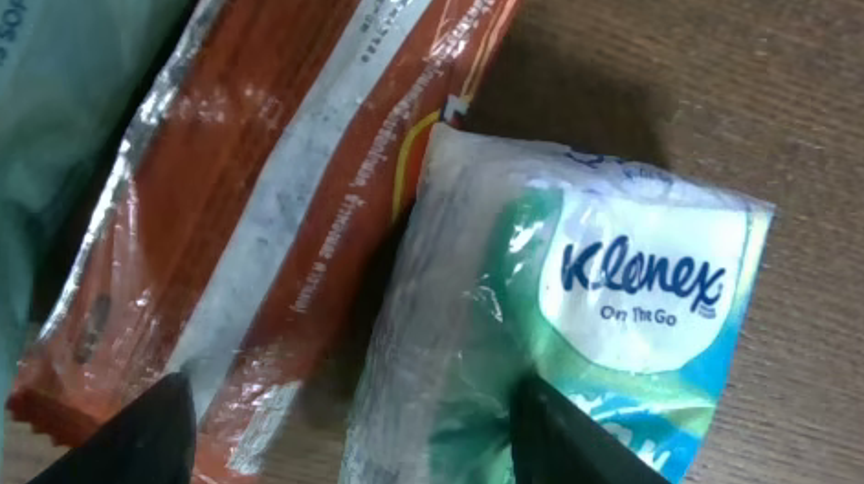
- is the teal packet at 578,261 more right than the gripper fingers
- yes
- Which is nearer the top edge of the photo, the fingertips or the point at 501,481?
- the fingertips
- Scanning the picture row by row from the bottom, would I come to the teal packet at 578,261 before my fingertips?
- no
